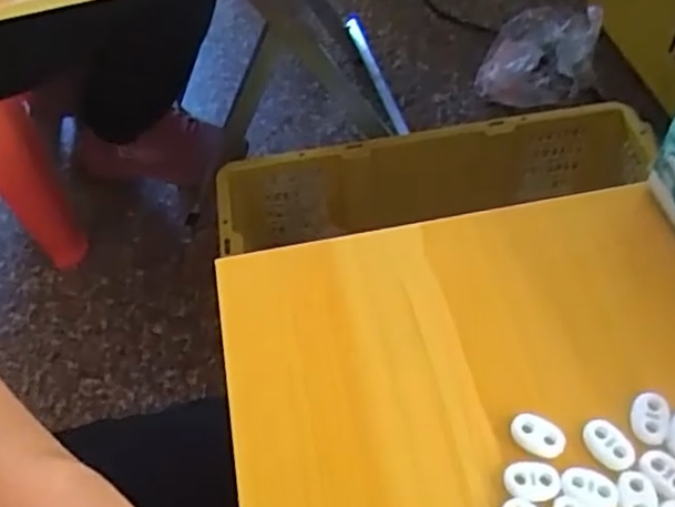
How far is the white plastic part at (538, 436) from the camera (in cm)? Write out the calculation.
Opposite edges: (510, 423), (565, 448)
Actual size ≈ 2.6 cm
Size in the image = √((565 − 510)² + (448 − 423)²) = 60 px
Focal length ≈ 730 px
Depth = focal length × actual size / size in the image = 730 × 2.6 / 60 = 31.6 cm
